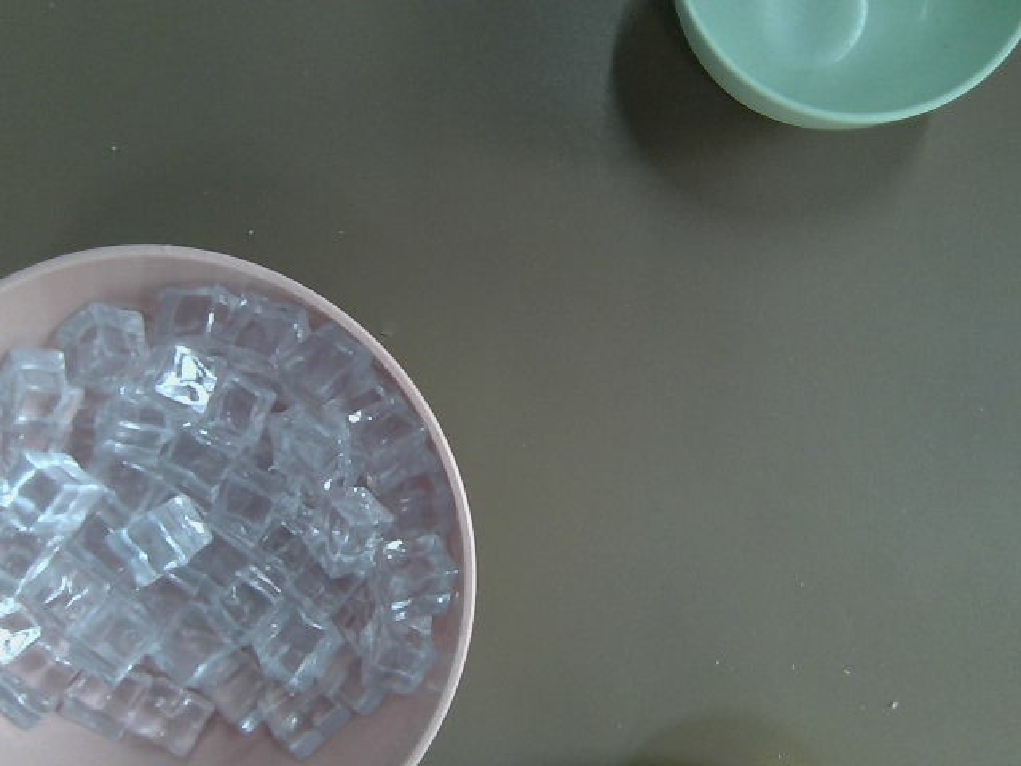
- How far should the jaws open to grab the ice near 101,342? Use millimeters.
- Maybe 31 mm.
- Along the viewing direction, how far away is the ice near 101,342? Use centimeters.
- Close to 25.5 cm.
